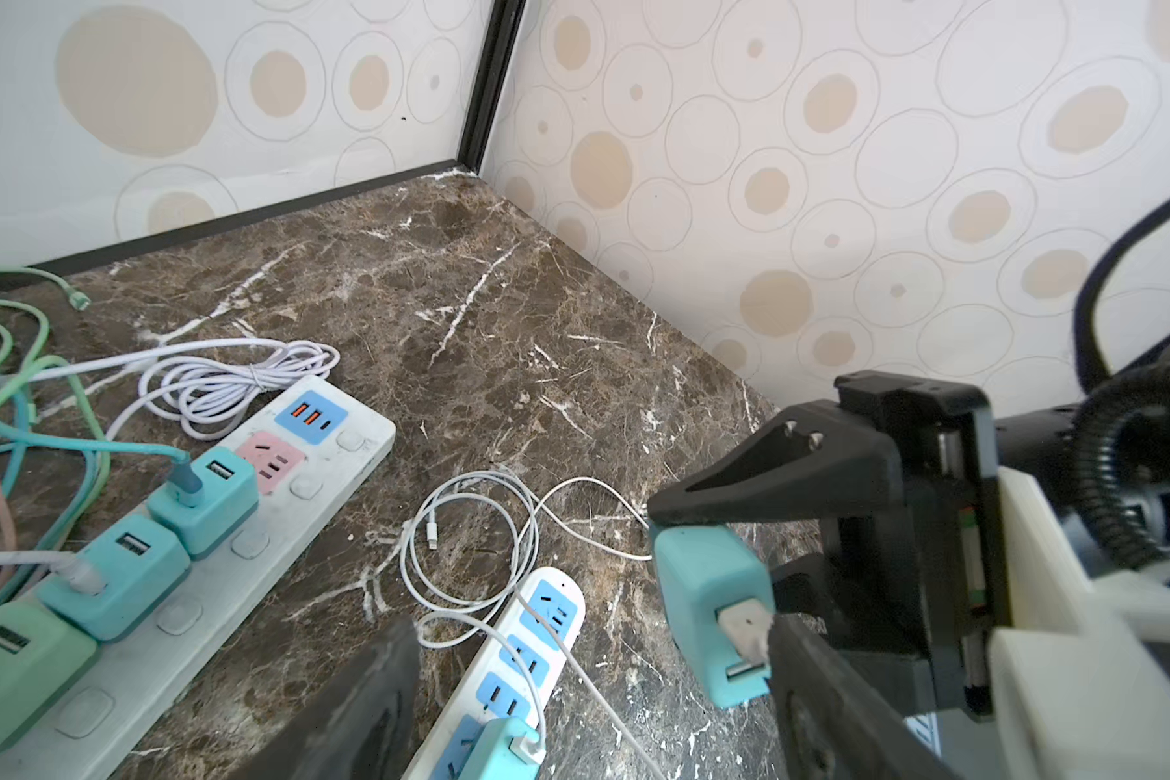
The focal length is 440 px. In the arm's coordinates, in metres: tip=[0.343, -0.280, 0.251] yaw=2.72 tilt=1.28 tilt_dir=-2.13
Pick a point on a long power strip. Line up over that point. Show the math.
Long power strip: at (311, 459)
Where the gripper would land: (430, 763)
Offset right in the image ≈ -0.119 m
Offset up in the image ≈ 0.147 m
Image right, in the arm's axes = (cos(yaw), sin(yaw)) = (cos(2.72), sin(2.72)) = (-0.912, 0.409)
Image up, in the arm's axes = (-sin(yaw), cos(yaw)) = (-0.409, -0.912)
Move = offset right × image right + offset up × image up = -0.119 × (-0.912, 0.409) + 0.147 × (-0.409, -0.912) = (0.048, -0.183) m
Goal = tip + move = (0.343, -0.280) + (0.048, -0.183) = (0.391, -0.463) m
Length of the move = √(0.048² + (-0.183)²) = 0.189 m
Lined up to begin with (within 0.02 m)? 0.189 ≥ 0.02, so no
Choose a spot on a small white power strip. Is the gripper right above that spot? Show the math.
Small white power strip: at (493, 694)
Where the gripper would land: (430, 763)
Offset right in the image ≈ 0.030 m
Offset up in the image ≈ 0.032 m
Image right, in the arm's axes = (cos(yaw), sin(yaw)) = (cos(2.72), sin(2.72)) = (-0.912, 0.409)
Image up, in the arm's axes = (-sin(yaw), cos(yaw)) = (-0.409, -0.912)
Move = offset right × image right + offset up × image up = 0.030 × (-0.912, 0.409) + 0.032 × (-0.409, -0.912) = (-0.040, -0.017) m
Goal = tip + move = (0.343, -0.280) + (-0.040, -0.017) = (0.303, -0.297) m
Length of the move = √((-0.040)² + (-0.017)²) = 0.043 m
Lined up (within 0.02 m)? 0.043 ≥ 0.02, so no
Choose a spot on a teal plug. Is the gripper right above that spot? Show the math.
Teal plug: at (203, 513)
Where the gripper would land: (430, 763)
Offset right in the image ≈ -0.139 m
Offset up in the image ≈ 0.080 m
Image right, in the arm's axes = (cos(yaw), sin(yaw)) = (cos(2.72), sin(2.72)) = (-0.912, 0.409)
Image up, in the arm's axes = (-sin(yaw), cos(yaw)) = (-0.409, -0.912)
Move = offset right × image right + offset up × image up = -0.139 × (-0.912, 0.409) + 0.080 × (-0.409, -0.912) = (0.094, -0.130) m
Goal = tip + move = (0.343, -0.280) + (0.094, -0.130) = (0.437, -0.410) m
Length of the move = √(0.094² + (-0.130)²) = 0.160 m
Lined up (within 0.02 m)? 0.160 ≥ 0.02, so no
